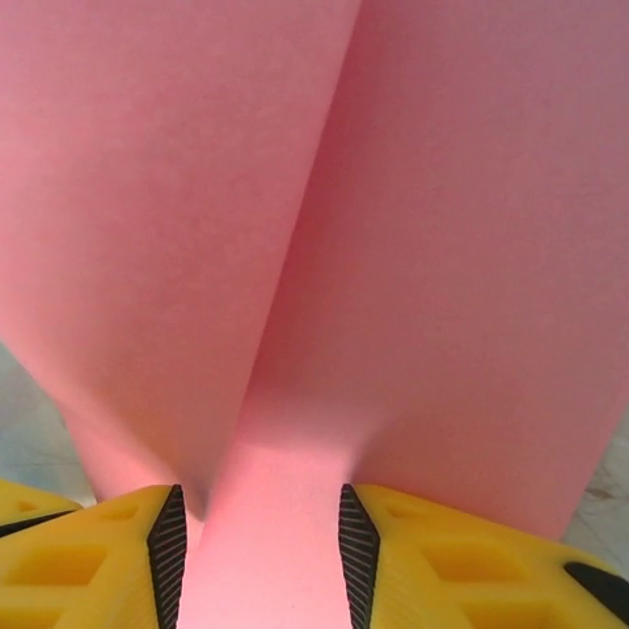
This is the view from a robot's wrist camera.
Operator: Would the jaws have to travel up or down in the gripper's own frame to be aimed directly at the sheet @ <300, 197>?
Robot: up
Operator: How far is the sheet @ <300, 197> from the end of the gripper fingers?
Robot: ~5.6 cm
